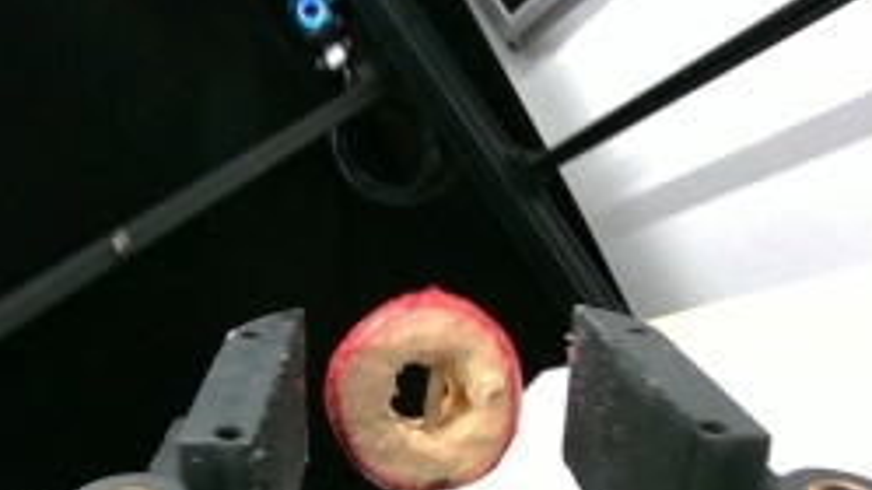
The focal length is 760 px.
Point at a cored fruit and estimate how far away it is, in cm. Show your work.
Position in the image: (428, 344)
Endpoints: (338, 437), (514, 349)
Span in pixels = sqrt((514 - 338)**2 + (437 - 349)**2) = 197 px
Physical span ~ 2.1 cm
Distance from the camera = focal length * physical span / span in pixels = 760 * 2.1 / 197 = 8.1 cm
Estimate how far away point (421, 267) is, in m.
1.633
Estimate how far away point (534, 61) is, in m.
1.796
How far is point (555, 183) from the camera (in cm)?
160.7
